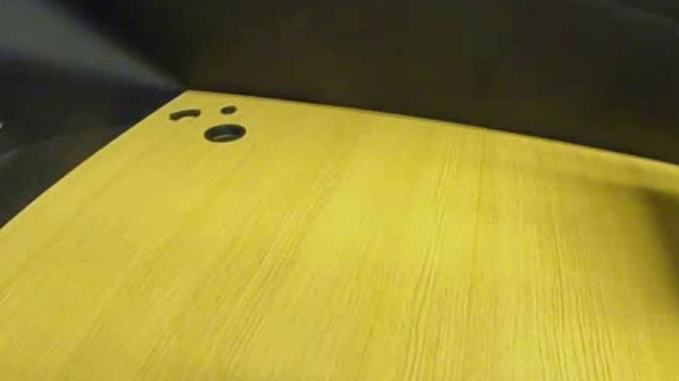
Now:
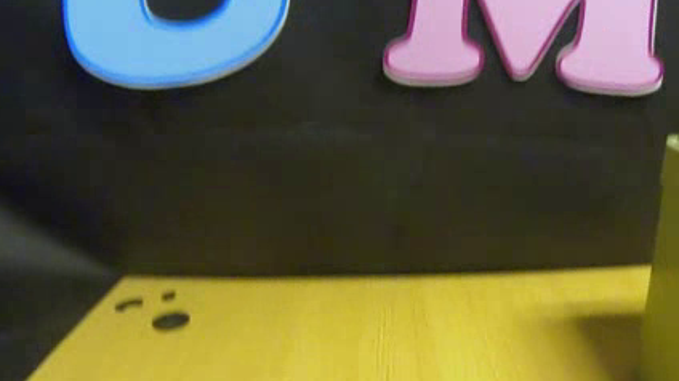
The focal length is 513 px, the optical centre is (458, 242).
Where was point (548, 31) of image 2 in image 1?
out of view
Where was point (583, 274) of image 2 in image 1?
[668, 166]
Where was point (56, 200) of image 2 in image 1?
[129, 11]
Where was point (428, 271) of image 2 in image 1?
[506, 130]
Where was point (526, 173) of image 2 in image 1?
[632, 46]
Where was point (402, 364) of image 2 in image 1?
[459, 212]
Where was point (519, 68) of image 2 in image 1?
out of view
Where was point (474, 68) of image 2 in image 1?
out of view
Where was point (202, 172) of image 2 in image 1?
out of view
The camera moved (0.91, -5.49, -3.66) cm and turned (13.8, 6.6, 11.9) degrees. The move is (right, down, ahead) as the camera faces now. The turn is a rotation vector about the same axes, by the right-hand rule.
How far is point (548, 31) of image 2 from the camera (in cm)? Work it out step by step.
Same point in image 1: out of view, so can't triangulate
Depth by eye: about 56.2 cm
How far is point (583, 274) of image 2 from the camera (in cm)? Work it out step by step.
Same point in image 1: (668, 166)
Lens distortion: too large to triangulate
Depth by eye: about 77.1 cm
